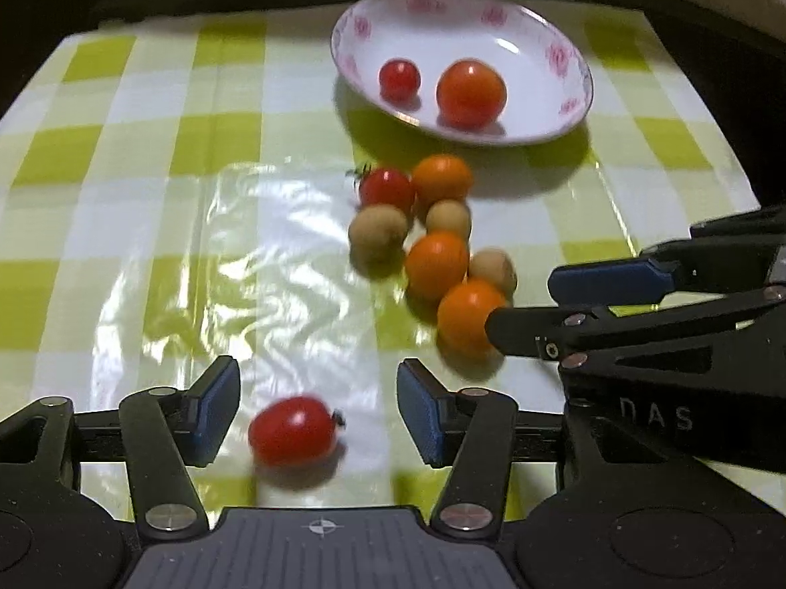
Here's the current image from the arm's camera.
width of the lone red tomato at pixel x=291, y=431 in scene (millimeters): 37
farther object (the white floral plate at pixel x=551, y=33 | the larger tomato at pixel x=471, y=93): white floral plate
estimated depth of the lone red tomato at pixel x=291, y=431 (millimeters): 176
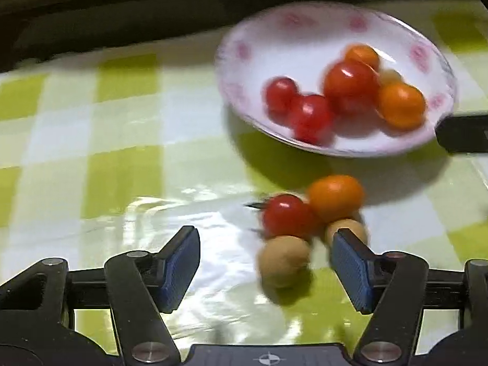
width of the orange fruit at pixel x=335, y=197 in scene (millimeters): 32
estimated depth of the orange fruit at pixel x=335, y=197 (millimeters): 209
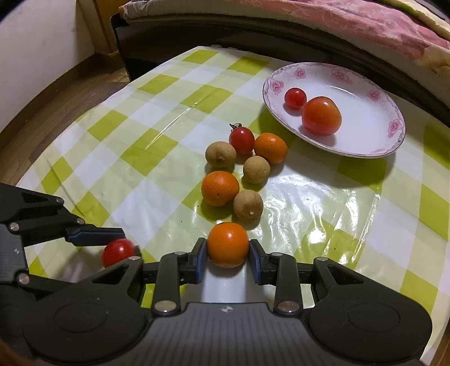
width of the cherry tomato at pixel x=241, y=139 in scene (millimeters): 25
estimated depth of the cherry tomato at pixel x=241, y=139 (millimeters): 194
